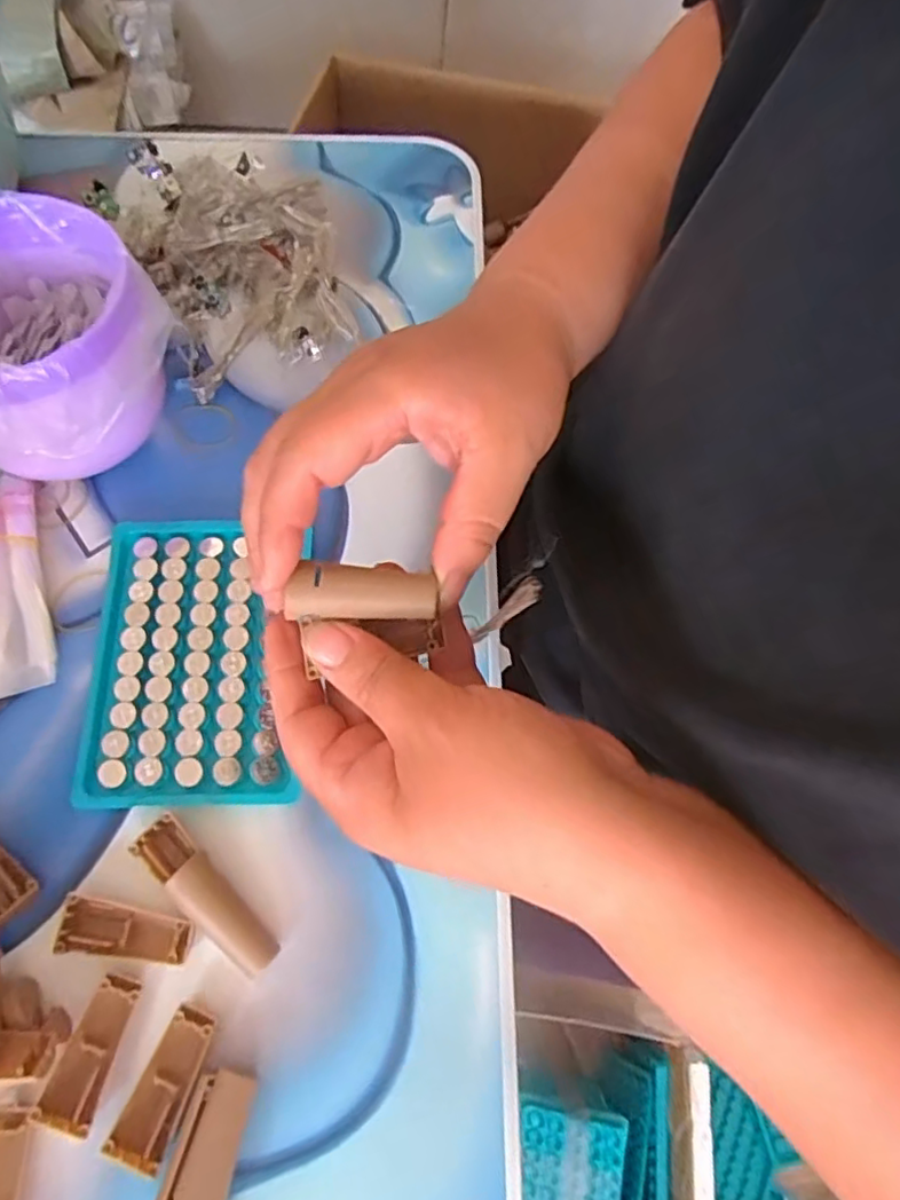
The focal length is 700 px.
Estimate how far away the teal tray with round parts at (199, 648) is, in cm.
31.1
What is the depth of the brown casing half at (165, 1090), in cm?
24.9
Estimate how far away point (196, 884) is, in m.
0.26
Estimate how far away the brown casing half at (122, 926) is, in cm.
26.8
